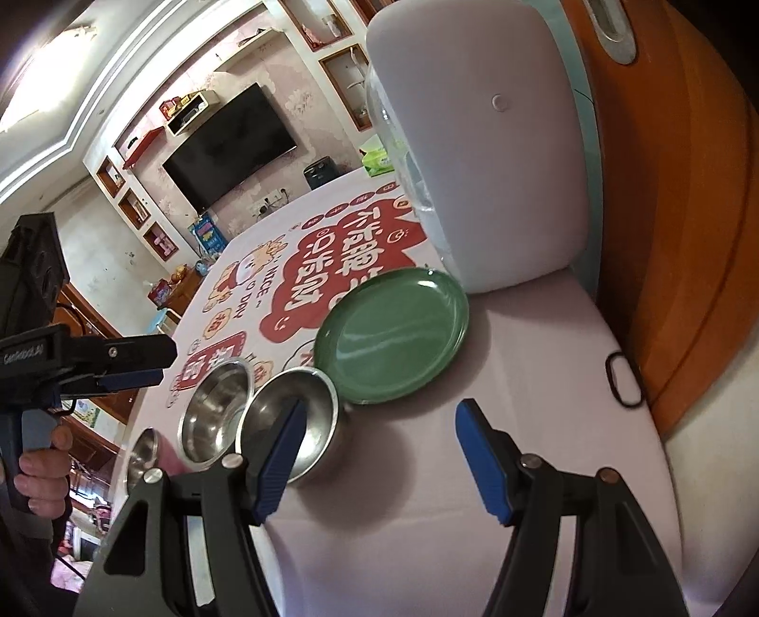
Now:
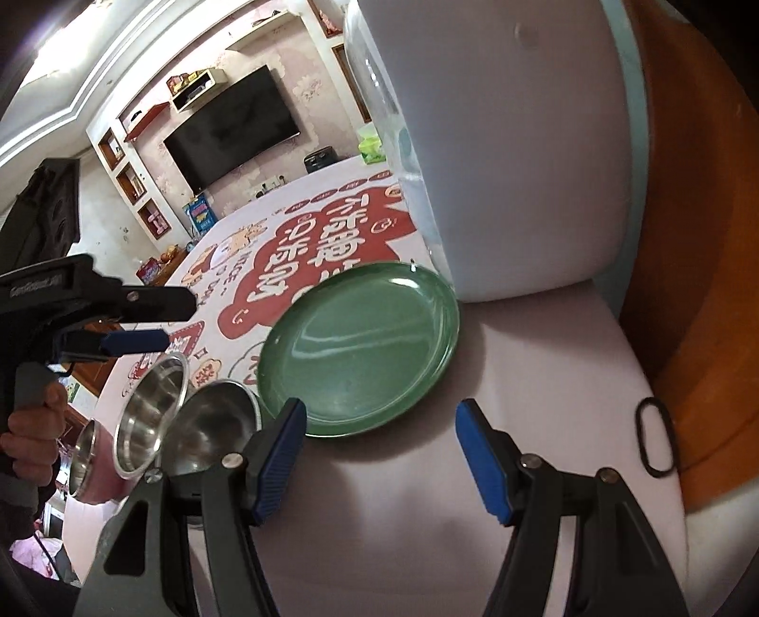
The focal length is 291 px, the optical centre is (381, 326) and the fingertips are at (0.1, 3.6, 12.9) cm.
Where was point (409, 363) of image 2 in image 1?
[431, 346]
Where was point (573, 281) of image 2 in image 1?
[555, 269]
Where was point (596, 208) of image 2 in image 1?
[564, 214]
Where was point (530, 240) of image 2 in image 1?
[516, 244]
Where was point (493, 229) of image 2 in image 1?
[487, 239]
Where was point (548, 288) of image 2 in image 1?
[536, 276]
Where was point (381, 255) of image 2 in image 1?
[400, 262]
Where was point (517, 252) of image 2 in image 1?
[507, 254]
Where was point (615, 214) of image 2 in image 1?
[581, 215]
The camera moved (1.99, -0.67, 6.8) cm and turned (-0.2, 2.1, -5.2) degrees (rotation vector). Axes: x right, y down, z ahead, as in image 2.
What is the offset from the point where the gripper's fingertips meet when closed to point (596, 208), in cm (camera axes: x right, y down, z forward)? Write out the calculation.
Match in image 1: (564, 214)
Lens distortion: too large to triangulate
Depth ≈ 13.2 cm
Right of the camera ≈ 13.3 cm
Down from the camera ≈ -7.3 cm
Offset = (right, down, depth) − fingertips = (13.3, -7.3, 13.2) − (0.1, 3.6, 12.9) = (13.2, -10.9, 0.3) cm
If I closed now, would that point be between the fingertips? no
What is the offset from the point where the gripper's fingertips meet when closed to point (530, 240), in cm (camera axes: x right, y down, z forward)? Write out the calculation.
Match in image 1: (516, 244)
Lens distortion: too large to triangulate
Depth ≈ 15.6 cm
Right of the camera ≈ 9.1 cm
Down from the camera ≈ -5.3 cm
Offset = (right, down, depth) − fingertips = (9.1, -5.3, 15.6) − (0.1, 3.6, 12.9) = (9.0, -8.9, 2.7) cm
If I closed now, would that point be between the fingertips? no
